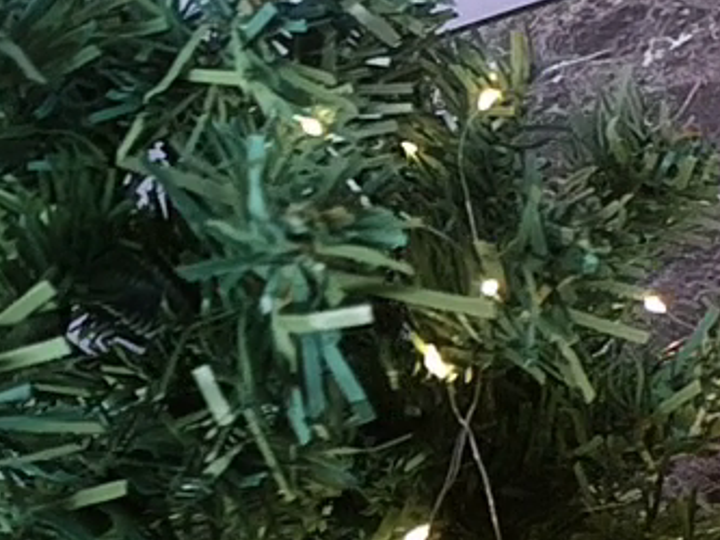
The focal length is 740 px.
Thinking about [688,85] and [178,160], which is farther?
[688,85]

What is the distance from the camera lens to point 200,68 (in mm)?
98

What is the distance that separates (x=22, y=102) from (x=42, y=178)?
11mm

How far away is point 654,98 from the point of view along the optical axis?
0.486 m

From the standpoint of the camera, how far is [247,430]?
0.082 metres

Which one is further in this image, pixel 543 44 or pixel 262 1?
pixel 543 44

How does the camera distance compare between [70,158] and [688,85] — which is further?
[688,85]

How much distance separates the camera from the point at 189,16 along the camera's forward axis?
101 mm

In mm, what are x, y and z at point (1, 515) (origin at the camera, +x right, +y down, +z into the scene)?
(-36, 26, 67)

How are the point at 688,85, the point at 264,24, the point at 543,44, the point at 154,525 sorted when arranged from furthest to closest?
1. the point at 543,44
2. the point at 688,85
3. the point at 264,24
4. the point at 154,525

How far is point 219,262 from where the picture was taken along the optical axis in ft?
0.273

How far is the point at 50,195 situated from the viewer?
3.46 inches

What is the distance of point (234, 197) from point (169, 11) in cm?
3.3

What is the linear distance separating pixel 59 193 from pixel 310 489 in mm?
49

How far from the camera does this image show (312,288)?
0.079 meters

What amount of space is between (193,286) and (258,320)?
1.1 cm

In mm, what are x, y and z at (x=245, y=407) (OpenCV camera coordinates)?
(-12, 15, 79)

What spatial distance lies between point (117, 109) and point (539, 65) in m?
0.537

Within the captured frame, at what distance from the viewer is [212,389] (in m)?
0.081

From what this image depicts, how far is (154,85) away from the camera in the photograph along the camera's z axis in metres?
0.098

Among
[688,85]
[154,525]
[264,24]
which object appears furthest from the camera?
[688,85]

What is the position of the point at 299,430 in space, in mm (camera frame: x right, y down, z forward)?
(-7, 18, 81)

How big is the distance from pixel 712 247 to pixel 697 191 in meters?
0.301
